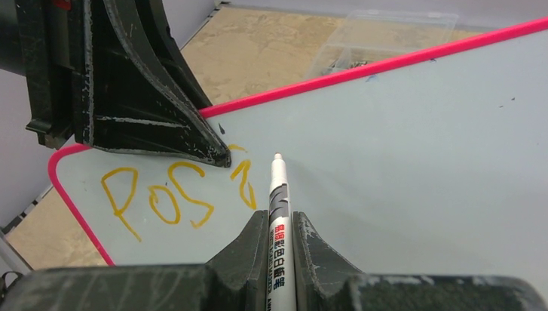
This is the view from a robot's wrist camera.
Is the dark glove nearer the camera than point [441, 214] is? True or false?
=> This photo doesn't show any dark glove.
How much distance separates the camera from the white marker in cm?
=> 14.0 centimetres
